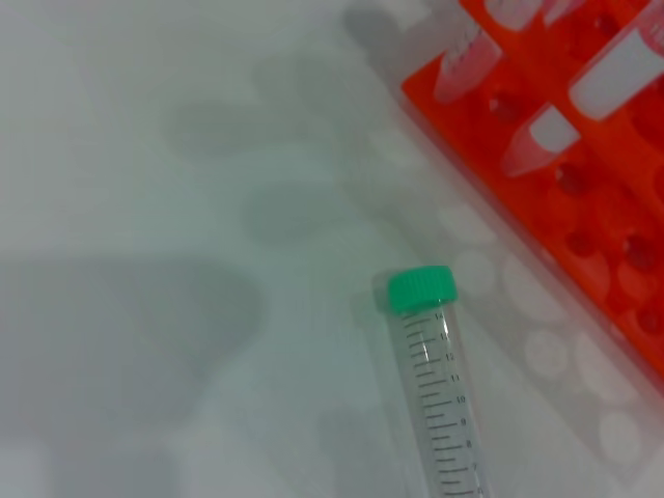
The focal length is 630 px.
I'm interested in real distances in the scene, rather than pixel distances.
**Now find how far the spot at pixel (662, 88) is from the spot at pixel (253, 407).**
About 0.160 m

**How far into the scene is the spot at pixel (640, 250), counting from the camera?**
About 0.229 m

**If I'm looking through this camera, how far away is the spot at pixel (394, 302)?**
About 0.194 m

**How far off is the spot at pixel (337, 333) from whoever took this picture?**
About 0.196 m

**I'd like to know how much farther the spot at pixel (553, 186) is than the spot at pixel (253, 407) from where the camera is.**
About 0.044 m

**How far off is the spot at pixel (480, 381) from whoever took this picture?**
About 0.204 m

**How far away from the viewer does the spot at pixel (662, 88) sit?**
About 0.201 m

